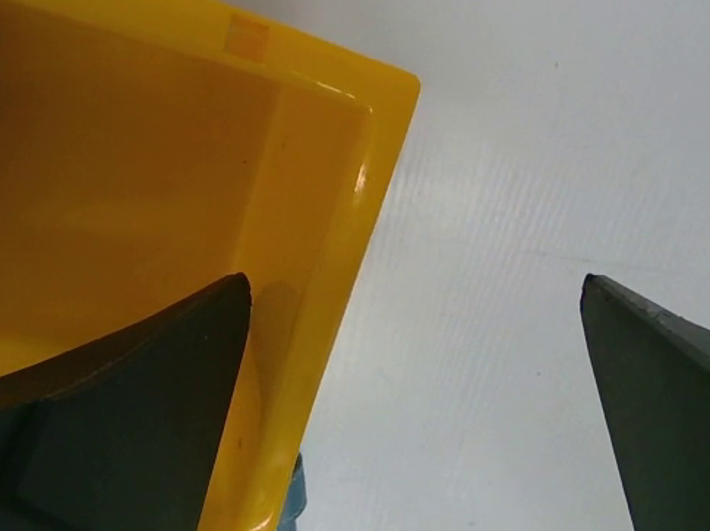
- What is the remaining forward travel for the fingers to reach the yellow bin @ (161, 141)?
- Approximately 1.4in.
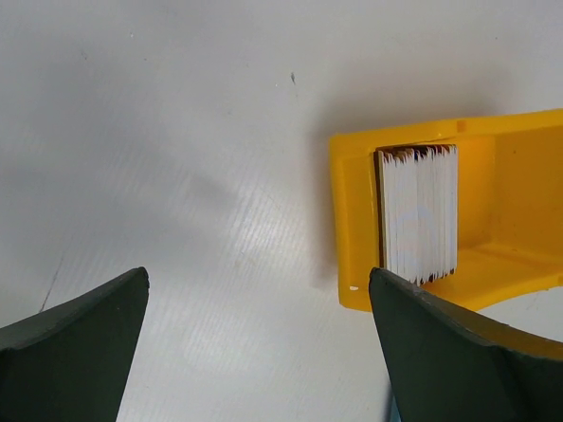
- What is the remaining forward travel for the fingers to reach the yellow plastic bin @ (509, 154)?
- Approximately 6.3in.
